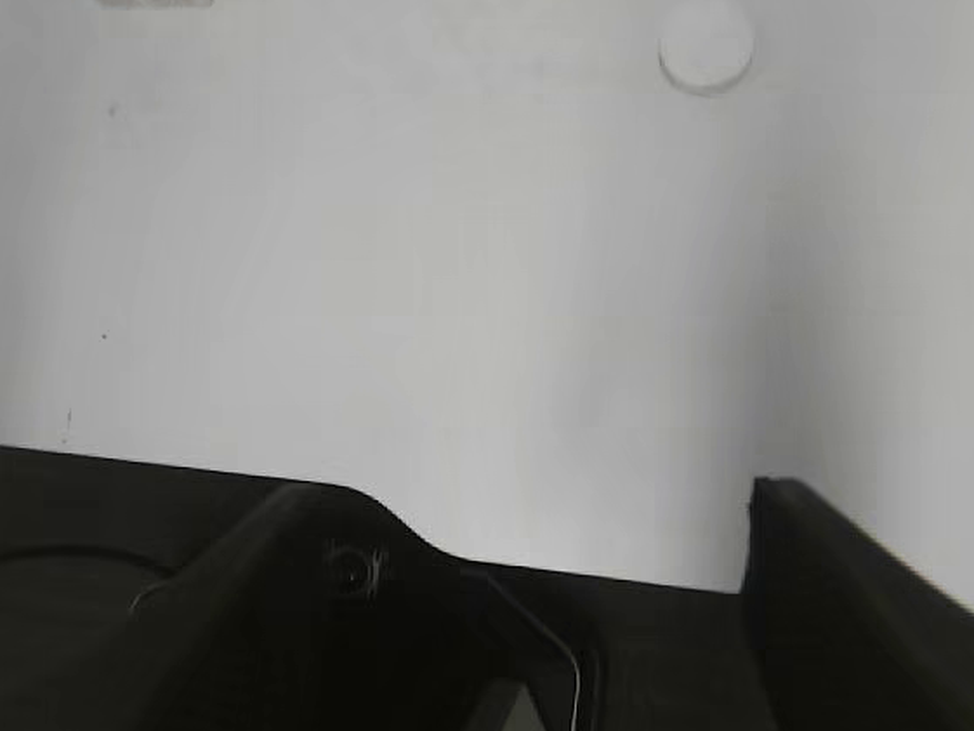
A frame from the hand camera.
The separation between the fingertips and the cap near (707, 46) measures 30 centimeters.
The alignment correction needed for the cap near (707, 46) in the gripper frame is 8 centimeters to the right and 5 centimeters up.
